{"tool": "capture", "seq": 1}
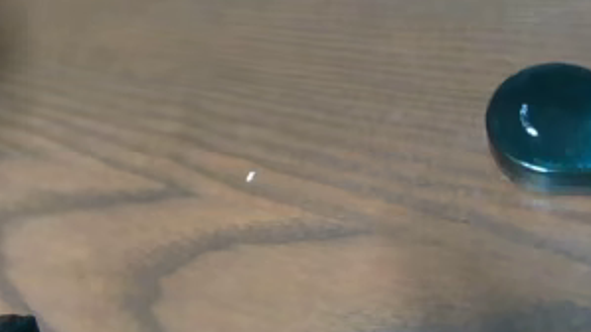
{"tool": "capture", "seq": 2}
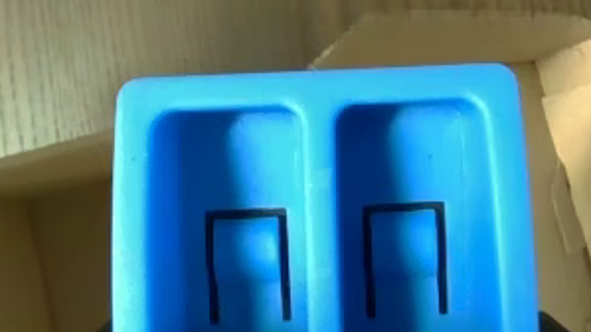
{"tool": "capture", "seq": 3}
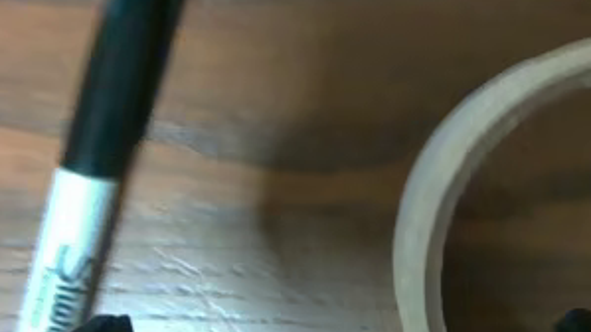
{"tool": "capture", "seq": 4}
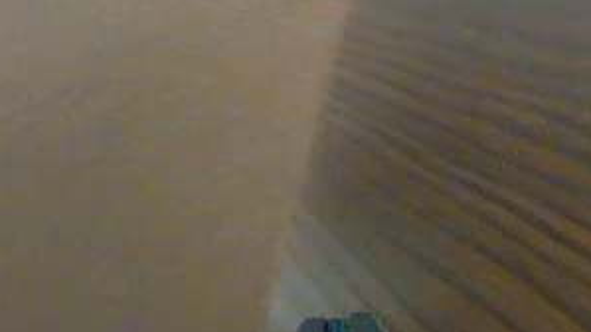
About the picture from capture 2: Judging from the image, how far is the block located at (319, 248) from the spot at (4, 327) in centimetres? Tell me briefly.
Approximately 22.9cm.
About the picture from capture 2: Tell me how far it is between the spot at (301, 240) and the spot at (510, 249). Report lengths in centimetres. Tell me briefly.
They're about 2.6cm apart.
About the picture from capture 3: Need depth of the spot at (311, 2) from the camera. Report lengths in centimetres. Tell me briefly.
Looks like 13.7cm.
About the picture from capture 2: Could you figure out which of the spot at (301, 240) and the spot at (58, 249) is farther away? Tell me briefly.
The more distant is the spot at (58, 249).
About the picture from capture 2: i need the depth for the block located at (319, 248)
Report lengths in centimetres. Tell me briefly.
That's 7.5cm.
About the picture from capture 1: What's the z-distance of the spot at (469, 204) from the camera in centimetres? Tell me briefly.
Looks like 22.5cm.
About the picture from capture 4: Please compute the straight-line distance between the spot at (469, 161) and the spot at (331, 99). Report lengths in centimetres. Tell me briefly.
Close to 8.1cm.
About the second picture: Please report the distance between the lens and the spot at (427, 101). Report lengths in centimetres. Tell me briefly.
The depth is 7.8cm.
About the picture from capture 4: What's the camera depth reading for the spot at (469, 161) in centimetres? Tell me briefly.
Depth: 17.5cm.
